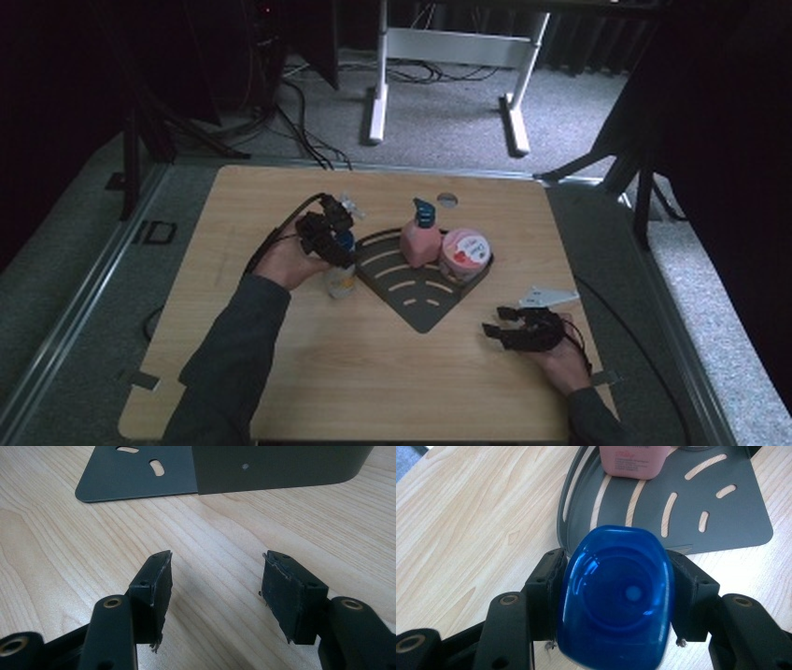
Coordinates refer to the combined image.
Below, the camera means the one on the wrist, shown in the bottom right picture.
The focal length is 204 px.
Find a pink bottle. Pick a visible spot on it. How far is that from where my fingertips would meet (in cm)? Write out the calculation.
Where the fingertips would meet: pixel (611, 571), depth ≈ 11.4 cm
Pink bottle: pixel (634, 460), depth ≈ 20.3 cm
Forward = object depth − fingertip depth = 20.3 − 11.4 = 8.9 cm
Right of the fingertips ≈ 3.1 cm
Down from the fingertips ≈ -10.6 cm
Distance = √(forward² + right² + down²) = √(8.9² + 3.1² + (-10.6)²) = 14.2 cm
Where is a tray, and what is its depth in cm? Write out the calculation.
Location: (723, 516)
Edge pixels: (559, 500), (763, 500)
Size in pixels = 763 − 559 = 204 px
True size ≈ 22.1 cm
Distance = focal length × true size ÷ size in pixels = 204 × 22.1 ÷ 204 = 22.1 cm
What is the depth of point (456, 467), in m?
0.276
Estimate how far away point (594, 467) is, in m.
0.251
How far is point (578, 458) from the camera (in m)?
0.218
